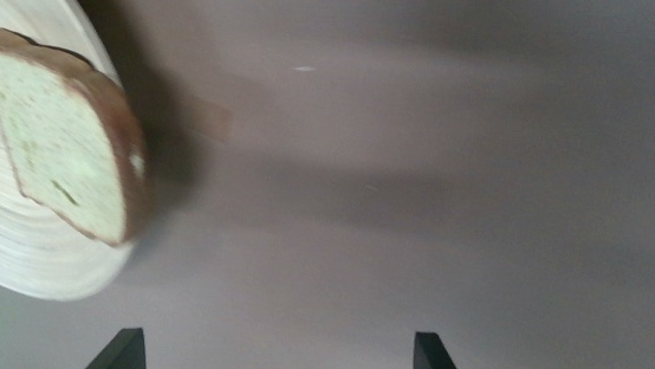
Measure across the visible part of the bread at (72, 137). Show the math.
Physical size ≈ 11.8 cm
Edges: (41, 46), (110, 244)
Apparent size = √((110 - 41)² + (244 - 46)²) = 210 px
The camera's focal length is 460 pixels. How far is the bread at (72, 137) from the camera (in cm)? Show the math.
Depth = focal length × physical size / apparent size = 460 × 11.8 / 210 = 25.8 cm
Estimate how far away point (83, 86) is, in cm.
22.9
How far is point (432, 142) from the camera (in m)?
0.24
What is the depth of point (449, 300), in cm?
27.6
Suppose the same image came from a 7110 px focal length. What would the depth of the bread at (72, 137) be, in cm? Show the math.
Depth = focal length × physical size / apparent size = 7110 × 11.8 / 210 = 399.5 cm
